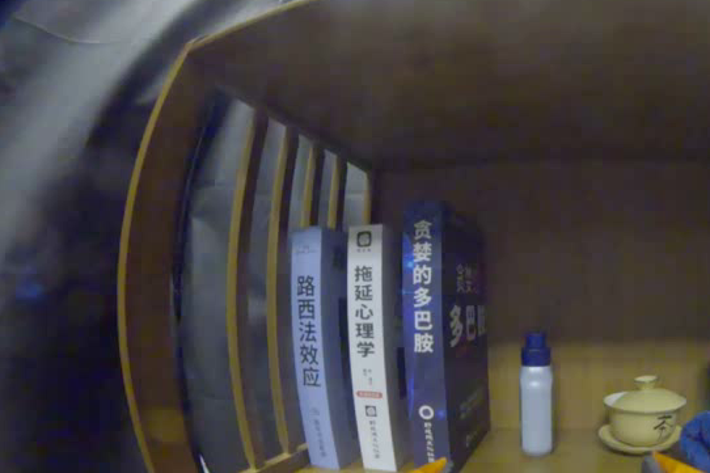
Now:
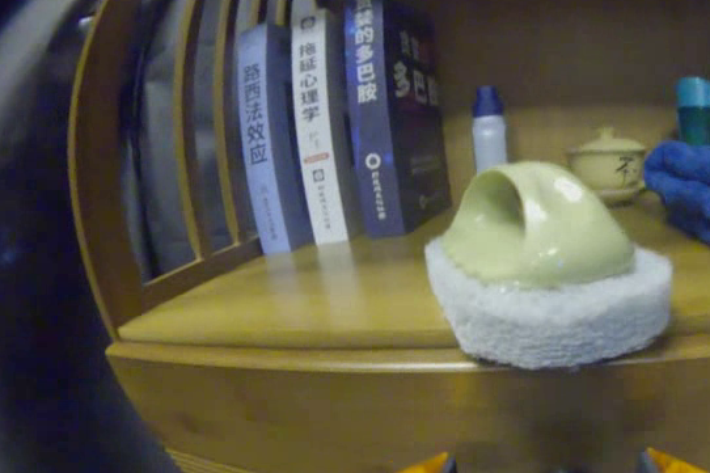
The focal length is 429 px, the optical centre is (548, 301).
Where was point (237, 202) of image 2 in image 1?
[289, 418]
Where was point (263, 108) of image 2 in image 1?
[317, 330]
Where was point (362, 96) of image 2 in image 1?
[419, 346]
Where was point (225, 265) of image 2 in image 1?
out of view
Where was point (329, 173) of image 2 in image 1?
[381, 411]
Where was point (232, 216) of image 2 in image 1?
[283, 431]
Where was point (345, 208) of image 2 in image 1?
[395, 445]
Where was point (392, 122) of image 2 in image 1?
[446, 374]
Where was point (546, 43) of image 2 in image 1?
[594, 272]
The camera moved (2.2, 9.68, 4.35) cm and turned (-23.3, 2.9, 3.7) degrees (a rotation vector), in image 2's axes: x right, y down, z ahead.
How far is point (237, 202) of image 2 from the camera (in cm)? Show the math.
In image 1: (289, 418)
Lens distortion: too large to triangulate
Depth ≈ 28.5 cm
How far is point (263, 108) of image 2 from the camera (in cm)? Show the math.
In image 1: (317, 330)
Lens distortion: too large to triangulate
Depth ≈ 26.6 cm
